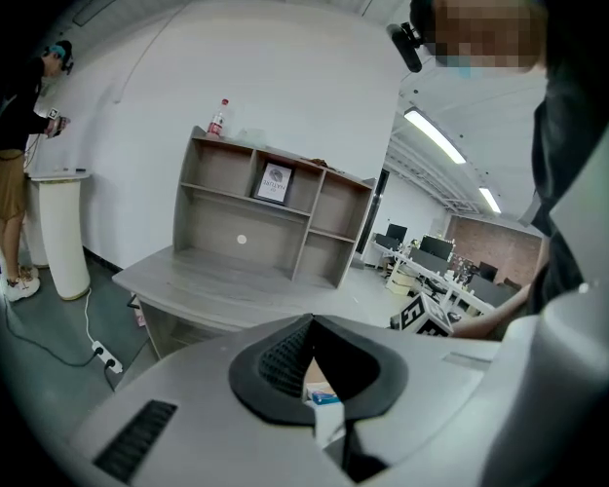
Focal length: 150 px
The z-distance from the camera to pixel (237, 277) is 61.2 centimetres.
Along the camera's viewing axis, pixel (360, 144) is 69.4 centimetres out.
The distance from the camera to pixel (300, 172) is 70.6 centimetres.
Looking at pixel (327, 233) and pixel (386, 181), the one further back is pixel (386, 181).
Pixel (360, 144) lies at a distance from pixel (300, 172) of about 37.8 centimetres.
Looking through the camera, pixel (200, 178) is about 63.1 centimetres away.
Pixel (347, 231) appears at a camera distance of 80.7 centimetres.
